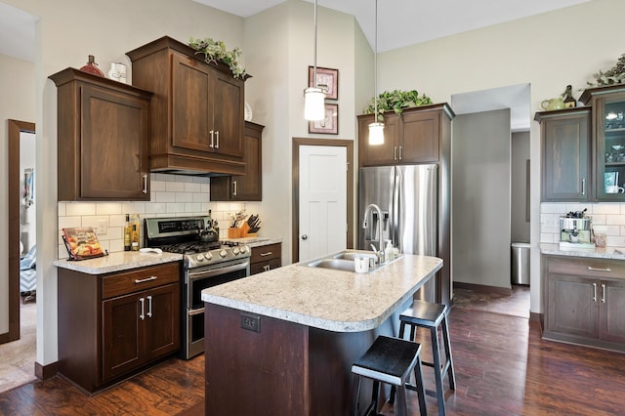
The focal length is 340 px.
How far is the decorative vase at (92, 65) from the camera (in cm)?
273.4
